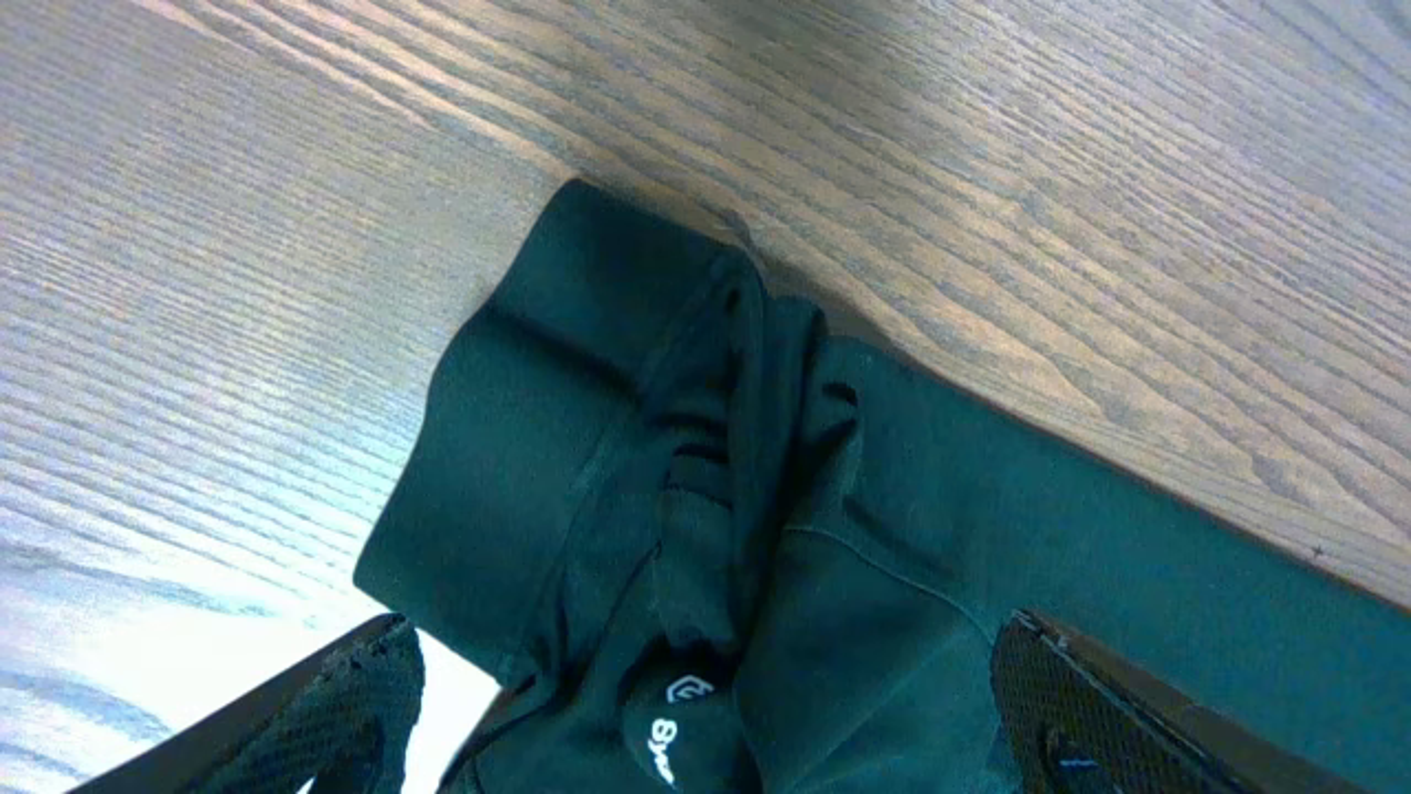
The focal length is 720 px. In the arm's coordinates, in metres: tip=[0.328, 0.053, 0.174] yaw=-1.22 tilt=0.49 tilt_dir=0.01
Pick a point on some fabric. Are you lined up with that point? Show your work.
Fabric: pixel (708, 499)
Where the gripper would land: (625, 493)
Error right in the picture ≈ 0.028 m
Error up in the picture ≈ -0.002 m
Picture right, in the arm's axes = (cos(yaw), sin(yaw)) = (cos(-1.22), sin(-1.22)) = (0.344, -0.939)
Picture up, in the arm's axes = (-sin(yaw), cos(yaw)) = (0.939, 0.344)
Move = error right × picture right + error up × picture up = 0.028 × (0.344, -0.939) + (-0.002) × (0.939, 0.344) = (0.008, -0.027) m
Goal = tip + move = (0.328, 0.053) + (0.008, -0.027) = (0.336, 0.026) m
Length of the move = √(0.008² + (-0.027)²) = 0.028 m
Lined up (within 0.02 m)? 0.028 ≥ 0.02, so no
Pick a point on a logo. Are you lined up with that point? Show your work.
Logo: pixel (688, 687)
Where the gripper would land: (625, 493)
Error right in the picture ≈ 0.022 m
Error up in the picture ≈ -0.070 m
Picture right, in the arm's axes = (cos(yaw), sin(yaw)) = (cos(-1.22), sin(-1.22)) = (0.344, -0.939)
Picture up, in the arm's axes = (-sin(yaw), cos(yaw)) = (0.939, 0.344)
Move = error right × picture right + error up × picture up = 0.022 × (0.344, -0.939) + (-0.070) × (0.939, 0.344) = (-0.058, -0.045) m
Goal = tip + move = (0.328, 0.053) + (-0.058, -0.045) = (0.270, 0.008) m
Length of the move = √((-0.058)² + (-0.045)²) = 0.073 m
Lined up (within 0.02 m)? 0.073 ≥ 0.02, so no
